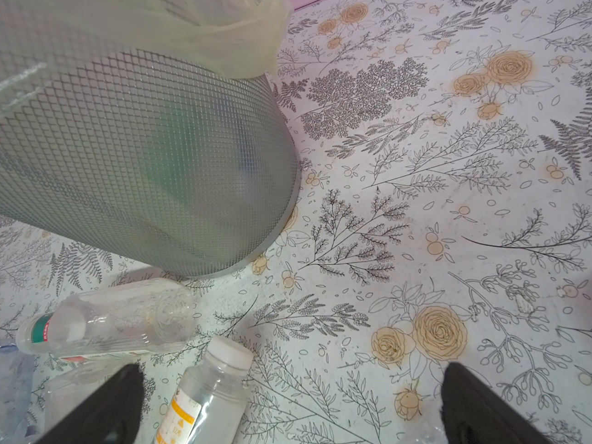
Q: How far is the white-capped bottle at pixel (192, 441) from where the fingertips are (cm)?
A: Around 18.8 cm, I'd say.
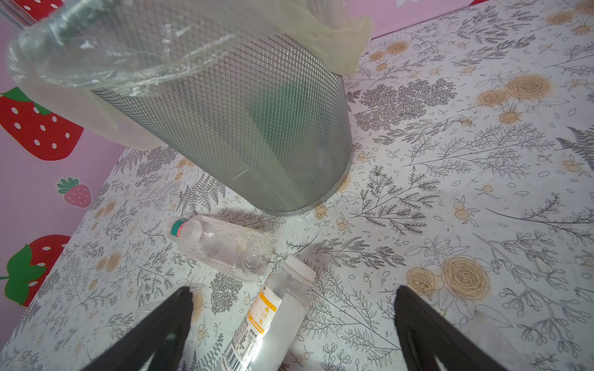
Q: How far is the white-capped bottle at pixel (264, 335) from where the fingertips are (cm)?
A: Around 15.6 cm, I'd say.
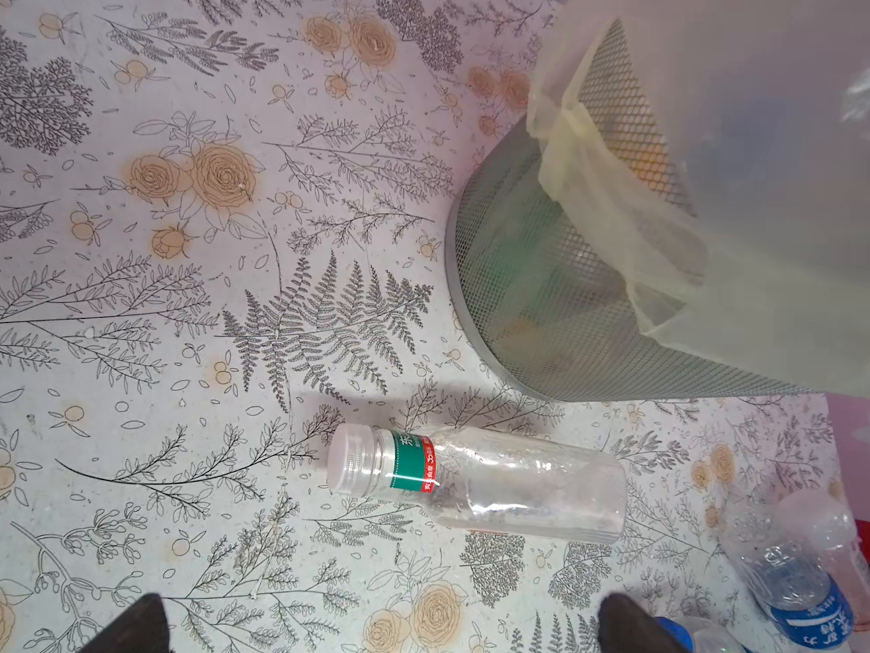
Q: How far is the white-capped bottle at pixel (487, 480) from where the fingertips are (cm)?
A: Around 17.9 cm, I'd say.
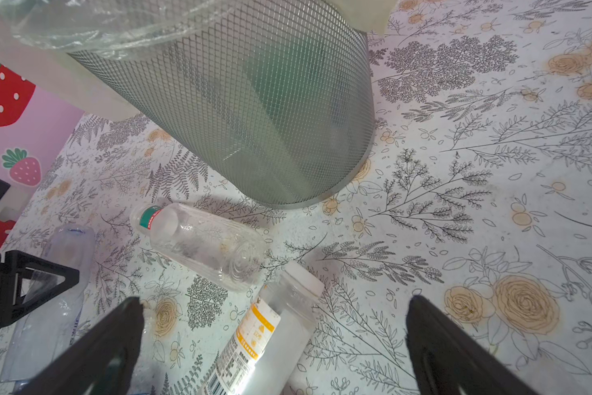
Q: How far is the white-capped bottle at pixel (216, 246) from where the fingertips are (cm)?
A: Around 26.1 cm, I'd say.
